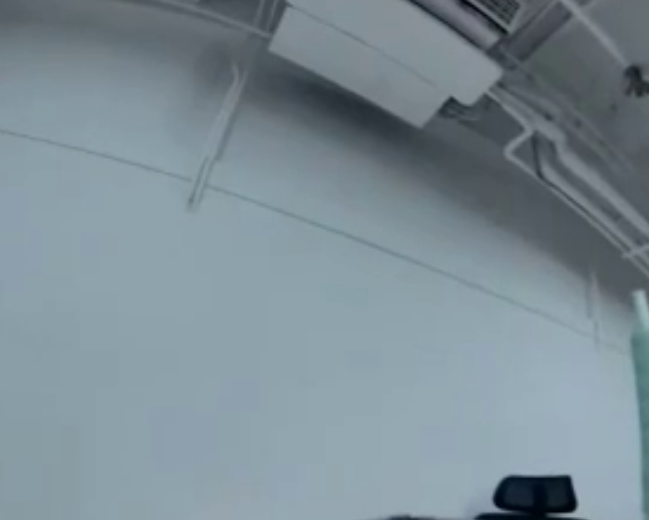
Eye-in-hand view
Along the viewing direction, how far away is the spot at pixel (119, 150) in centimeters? 142
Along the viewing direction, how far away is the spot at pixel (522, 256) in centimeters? 208
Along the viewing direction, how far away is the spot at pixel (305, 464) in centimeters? 113
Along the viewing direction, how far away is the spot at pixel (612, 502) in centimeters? 150
